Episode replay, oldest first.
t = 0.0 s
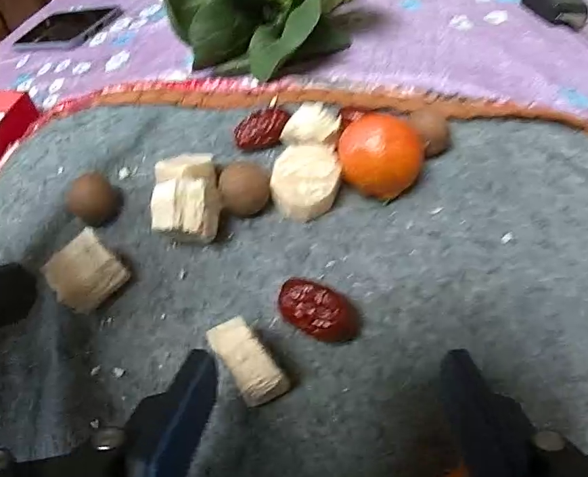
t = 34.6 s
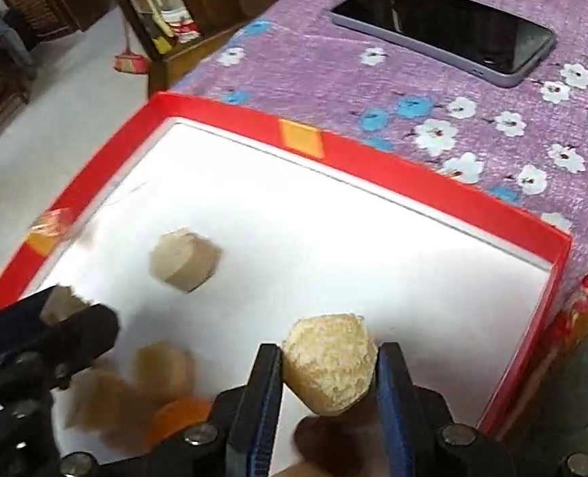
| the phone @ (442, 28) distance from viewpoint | 0.248m |
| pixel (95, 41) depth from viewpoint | 2.604m |
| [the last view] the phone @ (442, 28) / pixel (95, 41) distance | 3.138m |
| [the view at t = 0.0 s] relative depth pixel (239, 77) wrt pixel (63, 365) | 0.093m |
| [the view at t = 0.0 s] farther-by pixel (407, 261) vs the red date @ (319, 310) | 0.021m |
